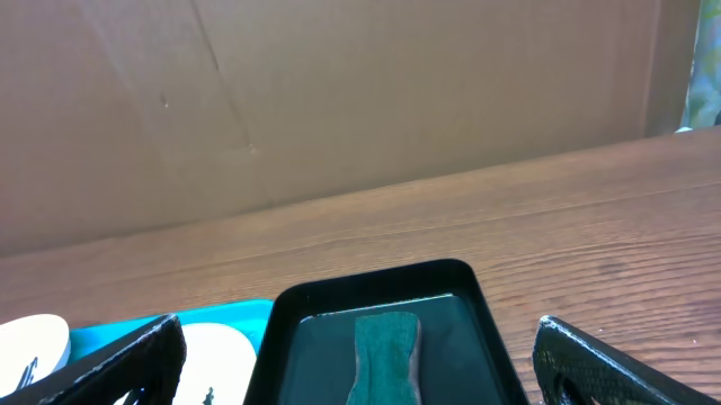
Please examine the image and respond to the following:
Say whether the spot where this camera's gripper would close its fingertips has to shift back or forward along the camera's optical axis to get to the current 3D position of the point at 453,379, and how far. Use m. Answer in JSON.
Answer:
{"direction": "forward", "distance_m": 0.181}

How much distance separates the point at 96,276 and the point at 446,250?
0.54m

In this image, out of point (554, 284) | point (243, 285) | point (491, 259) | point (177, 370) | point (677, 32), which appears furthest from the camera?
point (677, 32)

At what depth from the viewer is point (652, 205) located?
0.42 m

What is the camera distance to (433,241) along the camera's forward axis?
453 mm

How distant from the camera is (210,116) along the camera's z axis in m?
0.58

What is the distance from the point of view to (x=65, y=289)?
1.820ft

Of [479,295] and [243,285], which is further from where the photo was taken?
[243,285]

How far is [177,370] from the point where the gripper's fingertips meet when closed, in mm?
47

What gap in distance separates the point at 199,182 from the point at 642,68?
0.72 m

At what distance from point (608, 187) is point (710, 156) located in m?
0.15

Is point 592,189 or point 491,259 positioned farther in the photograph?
point 592,189

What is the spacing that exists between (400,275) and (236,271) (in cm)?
24.9

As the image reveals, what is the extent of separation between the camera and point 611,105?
56.1 cm

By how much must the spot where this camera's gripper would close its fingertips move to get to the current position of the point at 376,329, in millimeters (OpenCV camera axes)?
(16, 72, 209)

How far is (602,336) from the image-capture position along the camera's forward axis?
0.28 m

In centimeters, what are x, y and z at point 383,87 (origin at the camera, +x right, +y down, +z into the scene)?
(4.0, -17.3, 55.5)

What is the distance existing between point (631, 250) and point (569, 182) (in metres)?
0.17

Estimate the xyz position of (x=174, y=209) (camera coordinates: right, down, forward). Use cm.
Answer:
(-33.6, 1.6, 66.8)

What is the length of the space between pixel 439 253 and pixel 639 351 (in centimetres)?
20.1

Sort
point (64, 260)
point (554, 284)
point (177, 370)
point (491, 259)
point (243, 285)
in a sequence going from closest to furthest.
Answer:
point (177, 370) → point (554, 284) → point (491, 259) → point (243, 285) → point (64, 260)

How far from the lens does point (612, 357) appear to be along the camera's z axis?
0.07 m

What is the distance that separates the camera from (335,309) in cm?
36.9

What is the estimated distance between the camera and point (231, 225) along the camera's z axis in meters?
0.63

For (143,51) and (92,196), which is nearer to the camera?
(143,51)

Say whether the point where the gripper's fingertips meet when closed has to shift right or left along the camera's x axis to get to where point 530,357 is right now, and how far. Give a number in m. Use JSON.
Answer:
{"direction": "right", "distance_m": 0.134}

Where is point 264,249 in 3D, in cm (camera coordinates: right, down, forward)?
(-13.5, 7.0, 53.2)
